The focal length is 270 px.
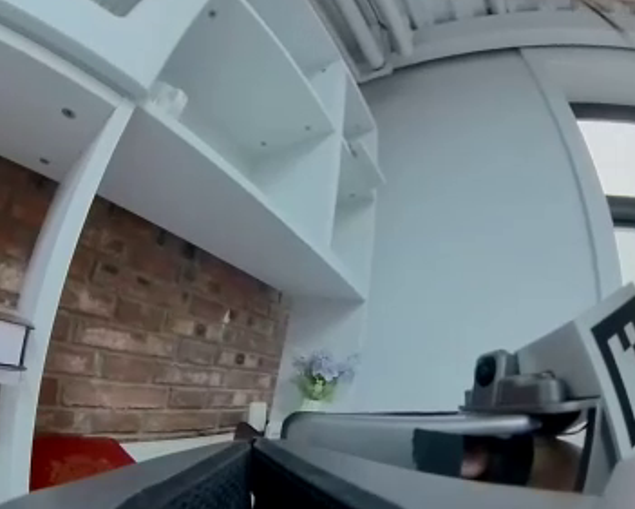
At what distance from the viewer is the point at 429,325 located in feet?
3.005

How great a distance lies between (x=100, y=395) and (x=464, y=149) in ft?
4.916

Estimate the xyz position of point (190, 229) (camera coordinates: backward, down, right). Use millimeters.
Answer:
(-467, -53, -227)

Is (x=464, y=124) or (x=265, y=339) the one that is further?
(x=464, y=124)

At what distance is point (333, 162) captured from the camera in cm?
62.1

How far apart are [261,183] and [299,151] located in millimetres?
121

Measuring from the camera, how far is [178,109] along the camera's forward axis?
1.032ft

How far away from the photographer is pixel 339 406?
64.5cm

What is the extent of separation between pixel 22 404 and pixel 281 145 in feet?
2.344

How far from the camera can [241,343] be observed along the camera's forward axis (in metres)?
0.724

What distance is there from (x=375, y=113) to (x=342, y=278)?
1209 mm

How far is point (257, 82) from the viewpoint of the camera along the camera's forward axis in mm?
524

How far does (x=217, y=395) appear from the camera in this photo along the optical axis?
2.034ft

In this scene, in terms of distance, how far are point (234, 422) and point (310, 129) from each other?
2.666 ft

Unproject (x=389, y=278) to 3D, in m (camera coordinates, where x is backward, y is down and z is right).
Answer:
(-1.045, 0.083, 0.273)

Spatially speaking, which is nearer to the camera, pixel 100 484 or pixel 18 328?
pixel 100 484

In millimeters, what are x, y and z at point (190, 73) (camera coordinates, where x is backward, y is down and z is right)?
(-488, -384, -234)

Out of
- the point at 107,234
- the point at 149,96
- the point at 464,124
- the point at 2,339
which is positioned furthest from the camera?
the point at 464,124

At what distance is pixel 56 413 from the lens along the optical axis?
0.903ft

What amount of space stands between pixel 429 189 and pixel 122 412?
1278 millimetres

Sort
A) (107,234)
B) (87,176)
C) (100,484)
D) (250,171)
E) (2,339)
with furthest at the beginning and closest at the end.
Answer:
(250,171) > (107,234) > (87,176) > (2,339) > (100,484)

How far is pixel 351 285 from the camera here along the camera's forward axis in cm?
66.1
